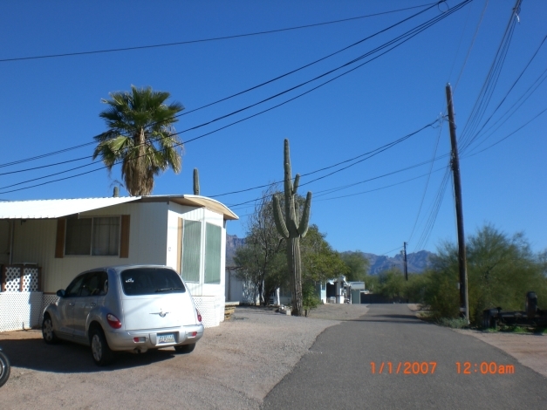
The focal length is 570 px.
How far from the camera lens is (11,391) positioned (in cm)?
771

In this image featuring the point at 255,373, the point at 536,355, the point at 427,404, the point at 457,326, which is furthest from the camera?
the point at 457,326

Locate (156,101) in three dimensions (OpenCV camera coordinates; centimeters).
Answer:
(-449, -397, 2172)

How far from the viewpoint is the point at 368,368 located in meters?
9.64

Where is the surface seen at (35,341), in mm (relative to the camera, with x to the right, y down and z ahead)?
(-4885, 2800, 11609)

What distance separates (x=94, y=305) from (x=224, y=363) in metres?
2.43

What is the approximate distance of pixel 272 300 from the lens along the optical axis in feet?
111

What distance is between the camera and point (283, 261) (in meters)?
31.8

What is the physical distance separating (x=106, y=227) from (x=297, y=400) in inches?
328

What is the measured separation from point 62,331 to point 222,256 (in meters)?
6.57

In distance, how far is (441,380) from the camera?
28.9 feet

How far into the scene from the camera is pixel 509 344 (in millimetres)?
14375

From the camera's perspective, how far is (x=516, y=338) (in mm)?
16406

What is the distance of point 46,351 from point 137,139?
12358 millimetres

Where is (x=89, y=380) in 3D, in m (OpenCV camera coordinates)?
(-2.69, 2.57, 8.27)

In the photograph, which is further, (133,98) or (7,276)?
(133,98)

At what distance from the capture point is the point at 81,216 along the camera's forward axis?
47.4 ft

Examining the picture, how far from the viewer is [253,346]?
11.5m

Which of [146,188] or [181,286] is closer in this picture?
[181,286]

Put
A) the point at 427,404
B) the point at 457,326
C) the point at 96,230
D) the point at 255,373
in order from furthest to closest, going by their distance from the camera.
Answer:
the point at 457,326, the point at 96,230, the point at 255,373, the point at 427,404

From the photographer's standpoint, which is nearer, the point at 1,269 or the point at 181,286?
the point at 181,286

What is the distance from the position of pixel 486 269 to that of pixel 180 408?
20161 millimetres

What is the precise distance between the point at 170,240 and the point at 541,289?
1735 cm
